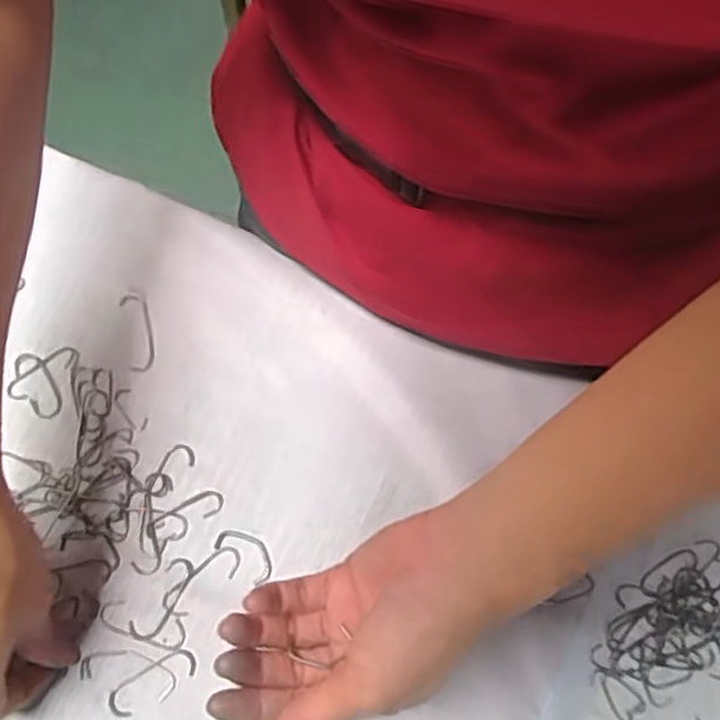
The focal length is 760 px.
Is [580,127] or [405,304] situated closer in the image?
[580,127]

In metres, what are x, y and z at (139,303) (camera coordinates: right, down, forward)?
(-0.125, -0.031, 0.431)

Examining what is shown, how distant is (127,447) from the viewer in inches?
15.82

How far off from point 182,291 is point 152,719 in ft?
0.740

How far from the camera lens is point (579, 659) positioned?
36.7 centimetres

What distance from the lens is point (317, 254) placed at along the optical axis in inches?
15.07

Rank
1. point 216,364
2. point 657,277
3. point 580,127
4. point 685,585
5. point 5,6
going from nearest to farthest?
1. point 580,127
2. point 5,6
3. point 657,277
4. point 685,585
5. point 216,364

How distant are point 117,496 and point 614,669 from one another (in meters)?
0.263

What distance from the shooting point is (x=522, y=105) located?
0.259m

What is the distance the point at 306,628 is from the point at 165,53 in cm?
131.1

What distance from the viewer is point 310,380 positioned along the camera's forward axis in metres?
0.413

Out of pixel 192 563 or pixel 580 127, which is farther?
pixel 192 563

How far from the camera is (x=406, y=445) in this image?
40.5 centimetres

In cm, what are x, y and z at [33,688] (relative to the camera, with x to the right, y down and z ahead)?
(-15.5, 15.6, 35.1)

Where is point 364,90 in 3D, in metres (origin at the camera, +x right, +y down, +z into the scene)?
(0.001, -0.097, 0.284)

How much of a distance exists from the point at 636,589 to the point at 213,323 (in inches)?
10.31

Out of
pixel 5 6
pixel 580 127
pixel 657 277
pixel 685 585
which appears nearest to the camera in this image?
pixel 580 127

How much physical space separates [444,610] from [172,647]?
163 millimetres

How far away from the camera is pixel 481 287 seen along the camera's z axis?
0.347 m

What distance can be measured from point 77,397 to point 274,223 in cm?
14.3

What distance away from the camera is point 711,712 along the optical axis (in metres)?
0.361

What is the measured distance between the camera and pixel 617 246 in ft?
1.098

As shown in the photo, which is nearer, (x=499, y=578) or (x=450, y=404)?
(x=499, y=578)
